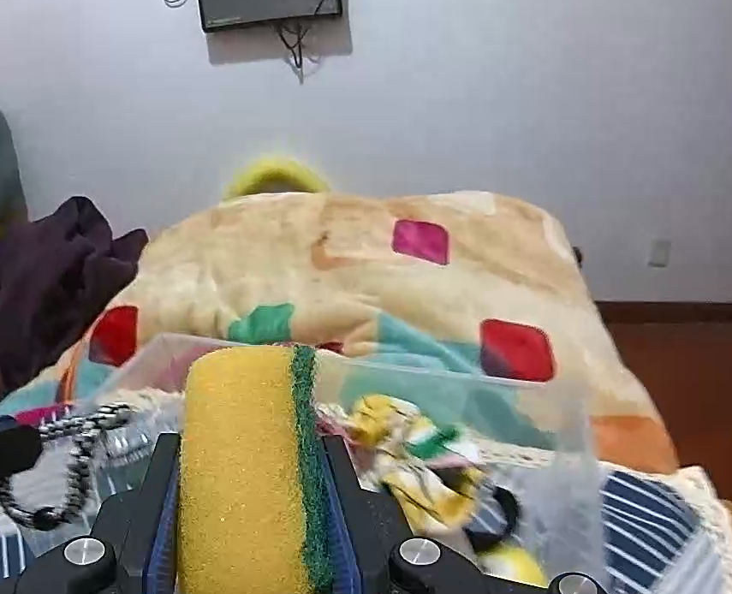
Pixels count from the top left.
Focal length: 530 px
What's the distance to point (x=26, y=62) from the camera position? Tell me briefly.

134.2 centimetres.

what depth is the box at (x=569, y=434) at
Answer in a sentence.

The depth is 25.7 centimetres.

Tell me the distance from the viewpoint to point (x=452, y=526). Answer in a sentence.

It's about 15.2 centimetres away.

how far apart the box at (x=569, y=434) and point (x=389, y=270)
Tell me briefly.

Straight line: 44.2 centimetres.

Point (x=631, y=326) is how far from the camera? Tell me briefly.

Depth: 169.5 centimetres.

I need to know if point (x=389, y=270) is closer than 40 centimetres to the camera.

no

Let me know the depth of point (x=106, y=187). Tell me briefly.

Estimated at 154.3 centimetres.

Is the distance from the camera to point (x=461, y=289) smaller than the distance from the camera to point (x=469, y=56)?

yes

